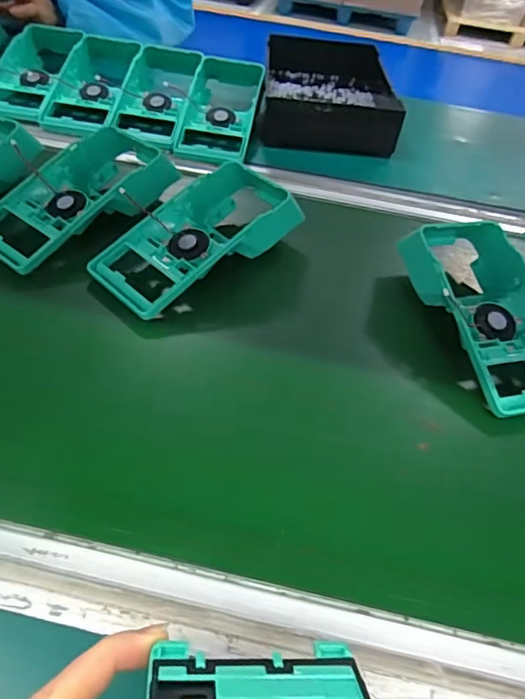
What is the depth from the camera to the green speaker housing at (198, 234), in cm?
44.5
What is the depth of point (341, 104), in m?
0.659
